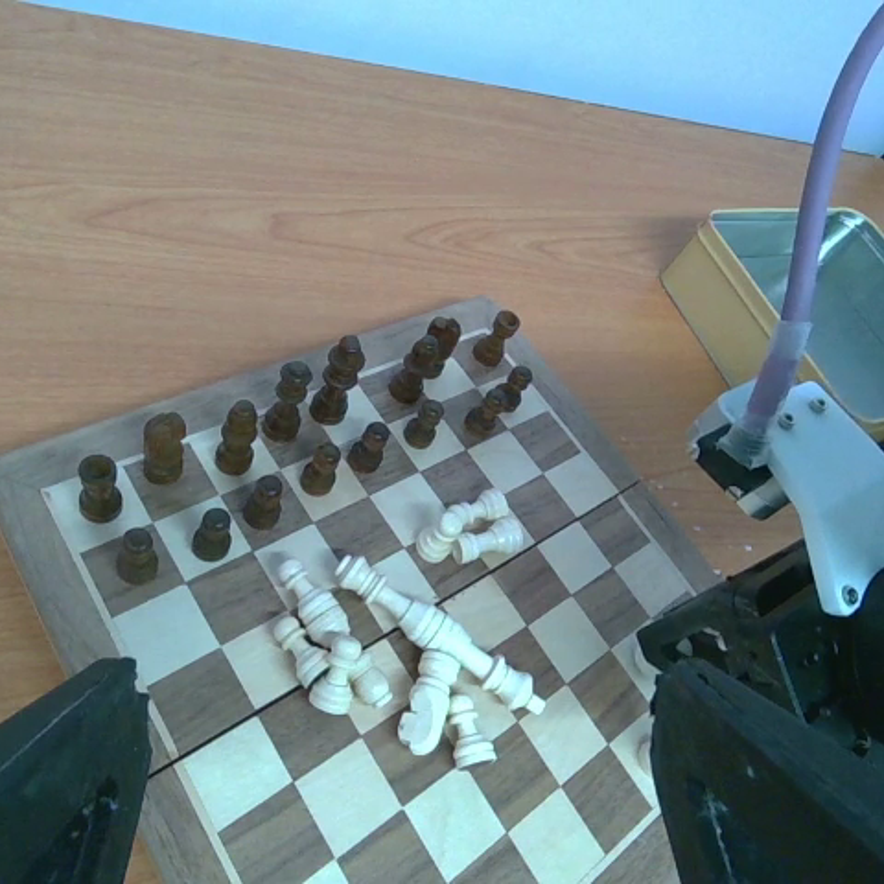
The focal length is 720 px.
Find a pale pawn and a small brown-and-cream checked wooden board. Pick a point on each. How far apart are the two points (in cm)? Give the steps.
Pale pawn: at (505, 538), depth ~ 32.9 cm
Small brown-and-cream checked wooden board: at (277, 790), depth ~ 26.0 cm
Gap across the image ~ 12.5 cm
Depth gap = 32.9 - 26.0 = 6.9 cm
Total distance = sqrt(gap across the image**2 + depth gap**2) = sqrt(12.5**2 + 6.9**2) = 14.3 cm
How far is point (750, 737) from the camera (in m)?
0.069
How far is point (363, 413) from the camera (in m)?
0.362
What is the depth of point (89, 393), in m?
0.350
